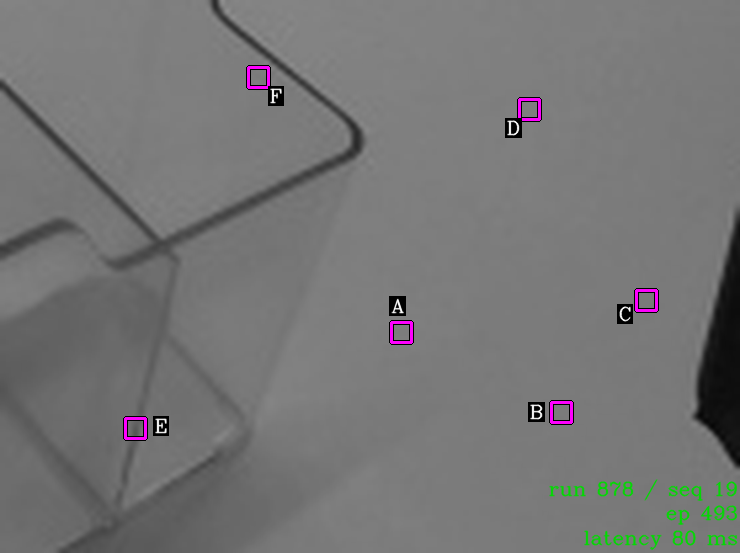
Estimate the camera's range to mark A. It's roughly 29.1 centimetres from the lens.
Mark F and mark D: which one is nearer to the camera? Looks like mark F.
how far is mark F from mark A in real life About 10.1 centimetres.
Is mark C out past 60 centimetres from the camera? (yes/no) no
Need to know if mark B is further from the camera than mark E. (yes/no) yes
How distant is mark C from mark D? It's about 7.8 centimetres.
